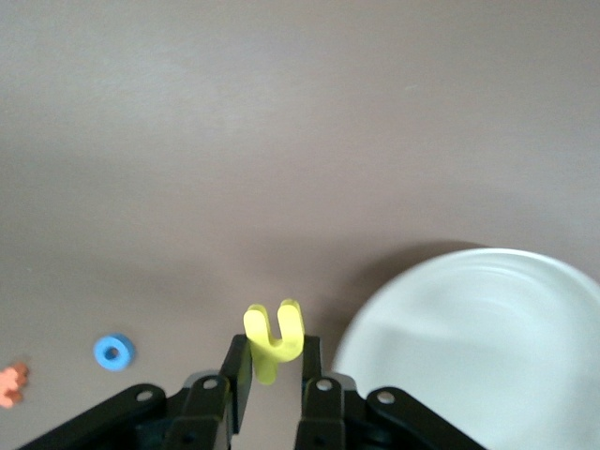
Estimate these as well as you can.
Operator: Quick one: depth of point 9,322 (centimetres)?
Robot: 26.4 cm or so.
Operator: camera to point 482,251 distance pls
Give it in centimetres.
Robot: 22.5 cm, roughly.
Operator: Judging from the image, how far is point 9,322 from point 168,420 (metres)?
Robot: Somewhere around 0.236 m.
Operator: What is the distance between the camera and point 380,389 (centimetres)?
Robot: Around 11.3 cm.
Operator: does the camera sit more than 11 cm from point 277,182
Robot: Yes.
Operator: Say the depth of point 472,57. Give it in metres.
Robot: It's 0.231 m away.
